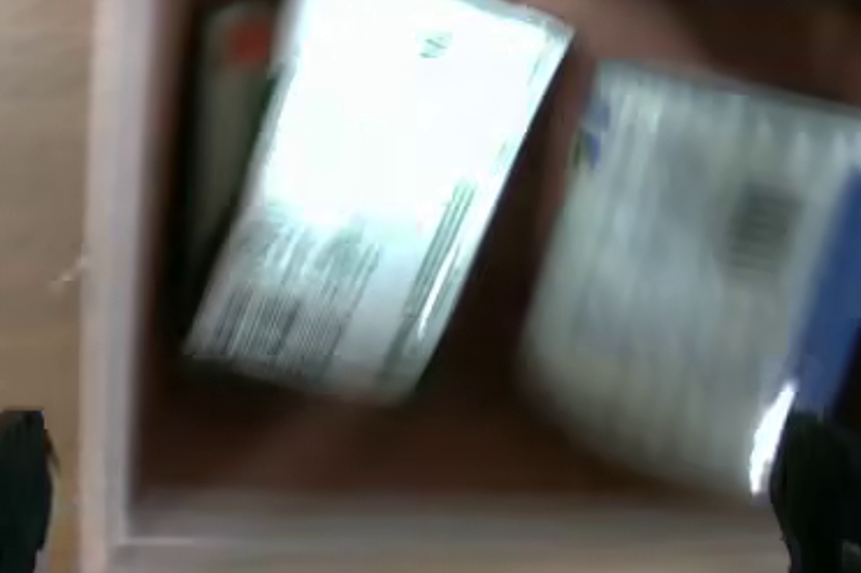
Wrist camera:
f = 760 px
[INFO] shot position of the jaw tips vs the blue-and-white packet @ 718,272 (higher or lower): lower
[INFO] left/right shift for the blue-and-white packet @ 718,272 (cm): 7 right
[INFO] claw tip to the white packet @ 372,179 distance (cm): 7
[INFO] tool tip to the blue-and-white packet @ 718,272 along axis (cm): 7
